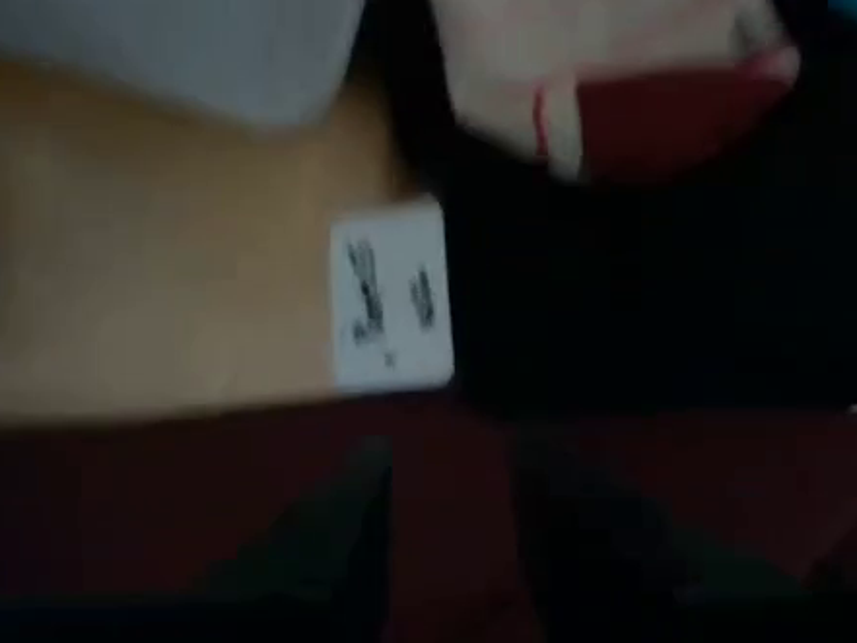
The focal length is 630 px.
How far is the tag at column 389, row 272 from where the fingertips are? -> About 8.2 centimeters.
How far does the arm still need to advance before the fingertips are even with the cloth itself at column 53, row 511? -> About 3.9 centimeters.
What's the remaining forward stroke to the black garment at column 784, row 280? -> About 6.1 centimeters.
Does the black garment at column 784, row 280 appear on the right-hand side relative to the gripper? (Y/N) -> Y.
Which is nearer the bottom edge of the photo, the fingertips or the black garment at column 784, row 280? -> The fingertips.
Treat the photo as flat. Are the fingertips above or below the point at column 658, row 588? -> Above.
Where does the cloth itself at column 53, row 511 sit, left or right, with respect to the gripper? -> Left.
